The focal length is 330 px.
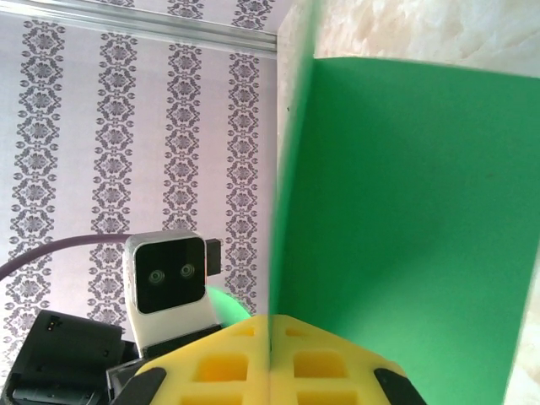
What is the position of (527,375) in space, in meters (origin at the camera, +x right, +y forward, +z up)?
(0.160, 0.205, -0.106)

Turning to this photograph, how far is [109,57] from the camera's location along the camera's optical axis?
1.968 feet

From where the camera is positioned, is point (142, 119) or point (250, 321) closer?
point (250, 321)

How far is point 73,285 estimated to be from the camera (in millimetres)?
587

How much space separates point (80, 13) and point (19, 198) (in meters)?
0.340

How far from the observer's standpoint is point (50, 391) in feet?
0.655

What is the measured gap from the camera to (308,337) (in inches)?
2.98

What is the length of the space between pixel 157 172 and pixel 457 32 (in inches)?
20.44

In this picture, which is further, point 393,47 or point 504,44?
point 393,47

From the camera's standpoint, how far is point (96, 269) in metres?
0.597

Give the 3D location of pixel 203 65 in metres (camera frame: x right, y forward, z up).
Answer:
(-0.130, 0.645, 0.275)

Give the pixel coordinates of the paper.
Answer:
(405,212)

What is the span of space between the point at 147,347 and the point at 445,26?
32.3cm

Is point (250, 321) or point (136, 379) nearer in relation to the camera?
point (136, 379)

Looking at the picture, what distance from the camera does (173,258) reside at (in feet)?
0.582

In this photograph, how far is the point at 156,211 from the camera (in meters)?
0.626

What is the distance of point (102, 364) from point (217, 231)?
1.475ft

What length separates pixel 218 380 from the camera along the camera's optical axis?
7.2 centimetres
